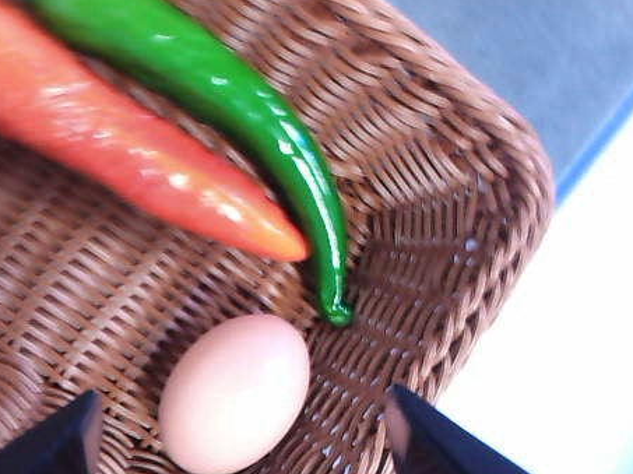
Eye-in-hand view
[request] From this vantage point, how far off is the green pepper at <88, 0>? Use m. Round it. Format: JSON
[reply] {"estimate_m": 0.21}
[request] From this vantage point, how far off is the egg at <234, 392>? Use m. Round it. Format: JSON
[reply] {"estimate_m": 0.21}
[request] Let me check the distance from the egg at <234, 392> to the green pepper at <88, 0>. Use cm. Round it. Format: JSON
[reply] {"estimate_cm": 14}
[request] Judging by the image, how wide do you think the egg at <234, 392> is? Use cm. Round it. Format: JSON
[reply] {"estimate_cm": 6}
